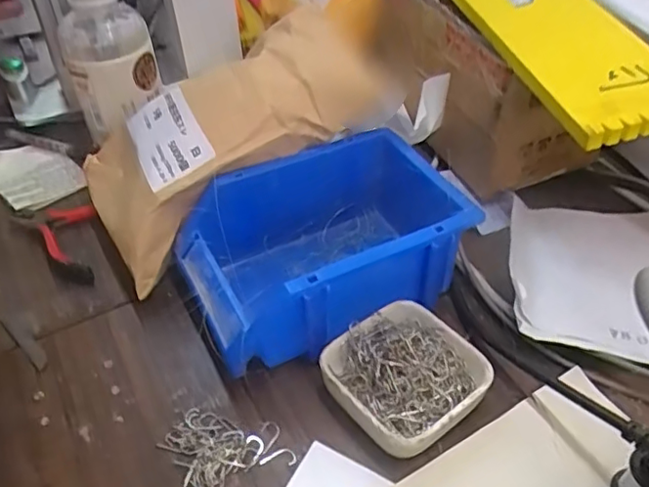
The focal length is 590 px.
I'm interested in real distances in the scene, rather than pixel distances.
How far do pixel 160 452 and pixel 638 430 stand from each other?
259mm

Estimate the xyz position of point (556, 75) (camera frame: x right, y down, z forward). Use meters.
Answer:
(0.148, -0.107, 0.377)

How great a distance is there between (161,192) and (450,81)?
9.54 inches

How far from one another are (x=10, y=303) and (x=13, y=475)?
0.474ft

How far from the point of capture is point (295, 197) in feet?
1.442

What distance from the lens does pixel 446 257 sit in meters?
0.384

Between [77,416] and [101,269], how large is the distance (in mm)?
124

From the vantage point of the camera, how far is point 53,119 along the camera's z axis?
1.944ft

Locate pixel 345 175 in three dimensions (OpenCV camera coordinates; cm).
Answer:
(1.6, -5.1, 44.3)

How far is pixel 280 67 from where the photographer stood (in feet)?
1.455

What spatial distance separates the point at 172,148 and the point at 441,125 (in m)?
0.226

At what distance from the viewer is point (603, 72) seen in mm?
371

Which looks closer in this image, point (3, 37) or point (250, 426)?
point (250, 426)

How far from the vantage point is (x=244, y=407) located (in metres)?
0.365

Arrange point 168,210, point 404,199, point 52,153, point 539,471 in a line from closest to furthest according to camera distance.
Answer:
point 539,471, point 168,210, point 404,199, point 52,153

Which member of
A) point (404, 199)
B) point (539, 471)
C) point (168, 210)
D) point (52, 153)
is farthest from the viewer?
point (52, 153)

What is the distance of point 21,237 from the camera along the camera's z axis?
1.564 ft

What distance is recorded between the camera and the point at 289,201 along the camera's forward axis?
440mm

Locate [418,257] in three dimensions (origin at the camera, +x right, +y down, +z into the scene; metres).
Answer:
(0.059, 0.009, 0.369)

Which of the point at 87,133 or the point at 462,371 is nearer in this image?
the point at 462,371

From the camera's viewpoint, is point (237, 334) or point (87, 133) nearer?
point (237, 334)

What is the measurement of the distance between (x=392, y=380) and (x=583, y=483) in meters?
0.118

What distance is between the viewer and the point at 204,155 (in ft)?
1.354
